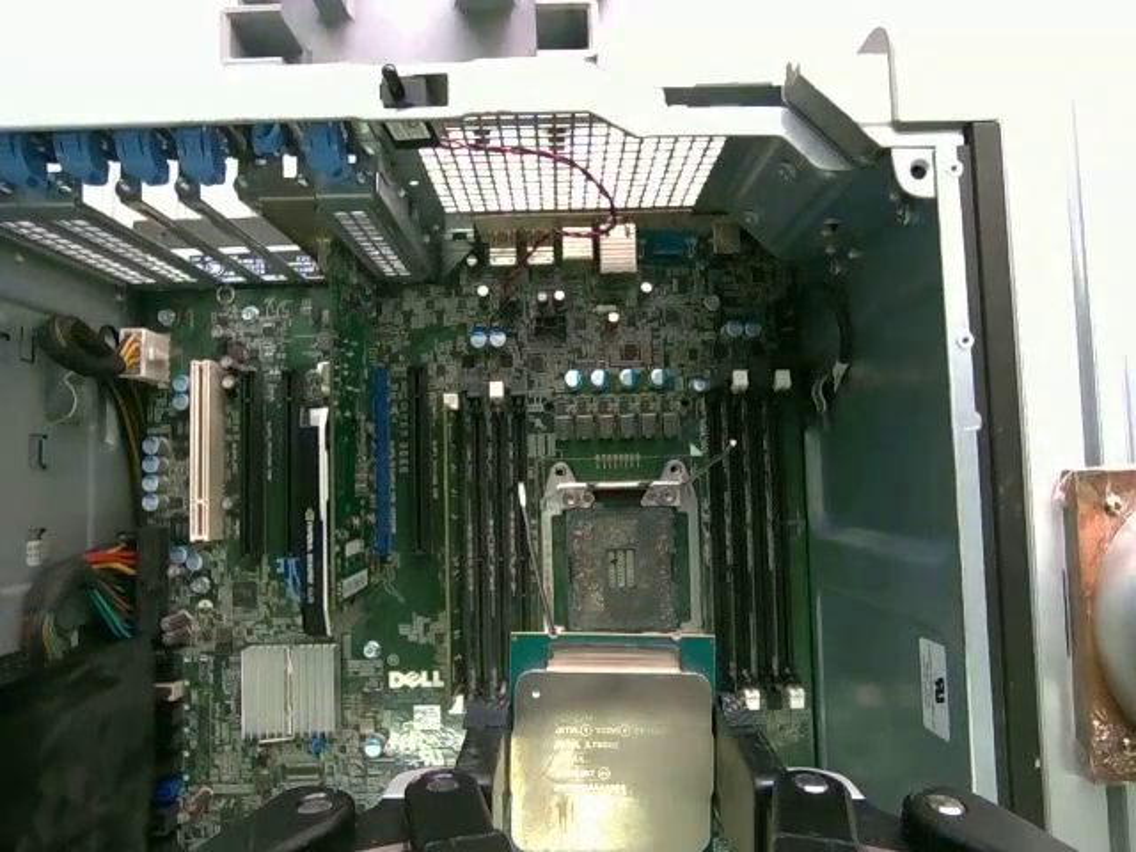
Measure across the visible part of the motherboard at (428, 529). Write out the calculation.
Actual span ≈ 30.5 cm
Edge pixels: (171, 557), (802, 489)
Span in pixels = sqrt((802 - 171)^2 + (557 - 489)^2) = 635 px
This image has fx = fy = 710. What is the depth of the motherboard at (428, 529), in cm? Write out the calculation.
Depth = focal length * actual span / span in pixels = 710 * 30.5 / 635 = 34.1 cm
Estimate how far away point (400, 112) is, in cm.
20.0
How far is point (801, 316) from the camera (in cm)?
34.1
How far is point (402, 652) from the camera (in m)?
0.337
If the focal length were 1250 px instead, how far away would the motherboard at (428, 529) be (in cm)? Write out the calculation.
Depth = focal length * actual span / span in pixels = 1250 * 30.5 / 635 = 60.0 cm
